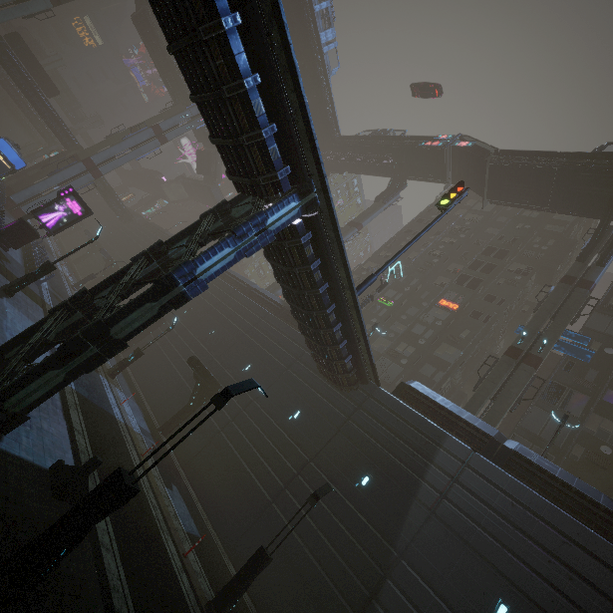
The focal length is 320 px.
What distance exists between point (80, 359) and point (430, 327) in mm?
31683

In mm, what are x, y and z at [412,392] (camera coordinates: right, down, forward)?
(6435, 5232, 19482)

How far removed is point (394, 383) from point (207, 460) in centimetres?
1840

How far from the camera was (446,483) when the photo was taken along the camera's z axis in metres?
15.1

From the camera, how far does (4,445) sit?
8.21 metres

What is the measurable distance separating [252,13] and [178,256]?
7.78 m

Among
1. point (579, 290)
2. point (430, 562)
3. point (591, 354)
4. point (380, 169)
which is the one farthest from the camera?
point (380, 169)

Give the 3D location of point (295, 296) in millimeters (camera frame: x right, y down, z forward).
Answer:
(-538, -481, 15467)

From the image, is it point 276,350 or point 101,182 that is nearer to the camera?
point 276,350

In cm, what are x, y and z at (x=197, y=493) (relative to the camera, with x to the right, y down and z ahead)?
(-634, 1093, 1849)

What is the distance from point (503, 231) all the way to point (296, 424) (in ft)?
123

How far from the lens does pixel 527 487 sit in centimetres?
1414

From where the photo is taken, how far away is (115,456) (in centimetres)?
1319

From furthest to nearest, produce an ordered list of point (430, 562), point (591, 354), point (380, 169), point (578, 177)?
point (380, 169)
point (578, 177)
point (591, 354)
point (430, 562)

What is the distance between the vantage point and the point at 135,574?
885 centimetres

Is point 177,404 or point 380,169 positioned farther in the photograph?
point 380,169

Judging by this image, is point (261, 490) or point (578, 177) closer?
point (261, 490)

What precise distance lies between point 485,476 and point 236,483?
42.7 ft

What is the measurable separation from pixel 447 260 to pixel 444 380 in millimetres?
17852

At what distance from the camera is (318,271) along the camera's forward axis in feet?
45.4

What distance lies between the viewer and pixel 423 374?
105ft

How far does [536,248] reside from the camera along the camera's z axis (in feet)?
130

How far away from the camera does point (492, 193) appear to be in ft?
112
